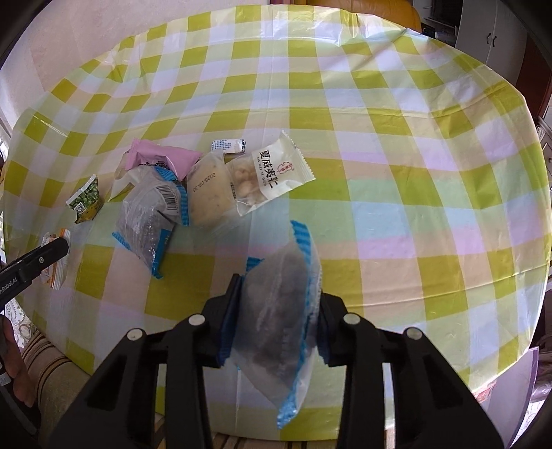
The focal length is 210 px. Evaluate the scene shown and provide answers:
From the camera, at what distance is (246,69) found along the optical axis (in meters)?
0.312

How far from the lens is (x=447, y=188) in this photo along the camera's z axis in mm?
186

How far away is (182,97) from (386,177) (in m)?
0.354

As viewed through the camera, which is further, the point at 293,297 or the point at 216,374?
the point at 216,374

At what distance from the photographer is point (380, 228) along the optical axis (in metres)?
0.169

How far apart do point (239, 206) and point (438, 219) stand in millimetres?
195

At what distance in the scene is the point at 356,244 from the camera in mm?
163

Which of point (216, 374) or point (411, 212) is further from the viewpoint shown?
point (411, 212)

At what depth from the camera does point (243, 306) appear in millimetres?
98

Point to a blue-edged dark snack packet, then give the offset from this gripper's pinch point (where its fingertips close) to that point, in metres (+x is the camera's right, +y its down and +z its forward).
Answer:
[281, 311], offset (0.002, -0.001, -0.044)

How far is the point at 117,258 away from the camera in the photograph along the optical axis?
0.163 meters

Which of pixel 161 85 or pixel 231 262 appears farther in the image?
pixel 161 85

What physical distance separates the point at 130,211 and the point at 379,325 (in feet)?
0.695

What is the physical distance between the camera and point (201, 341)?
6.8cm

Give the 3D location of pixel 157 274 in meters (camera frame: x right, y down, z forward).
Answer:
(-0.093, 0.037, 0.148)

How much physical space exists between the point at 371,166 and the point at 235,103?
21.8 cm

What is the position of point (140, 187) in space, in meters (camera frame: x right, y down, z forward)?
(-0.115, -0.034, 0.153)

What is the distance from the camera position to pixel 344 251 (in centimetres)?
16.1
